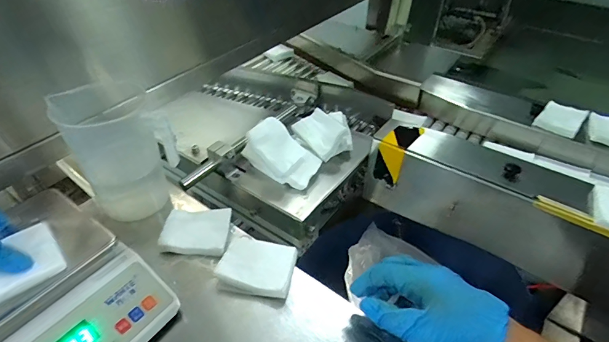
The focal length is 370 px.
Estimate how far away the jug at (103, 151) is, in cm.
52.5
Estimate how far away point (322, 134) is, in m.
0.672
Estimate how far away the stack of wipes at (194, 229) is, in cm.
52.5
